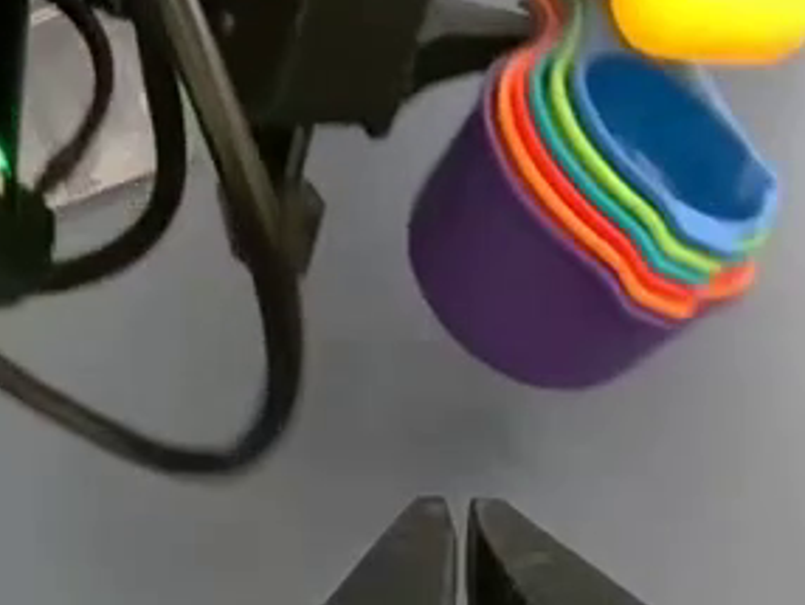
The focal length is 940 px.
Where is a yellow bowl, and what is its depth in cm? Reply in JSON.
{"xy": [716, 1], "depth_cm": 20.6}
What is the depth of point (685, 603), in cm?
23.4
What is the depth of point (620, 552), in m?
0.246
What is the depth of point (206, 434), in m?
0.291
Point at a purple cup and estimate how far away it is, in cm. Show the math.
Location: (522, 294)
Edge pixels: (446, 149), (600, 382)
Apparent size = sqrt((600 - 446)^2 + (382 - 149)^2) = 279 px
Actual size ≈ 6.7 cm
Distance from the camera = focal length * actual size / apparent size = 940 * 6.7 / 279 = 22.6 cm
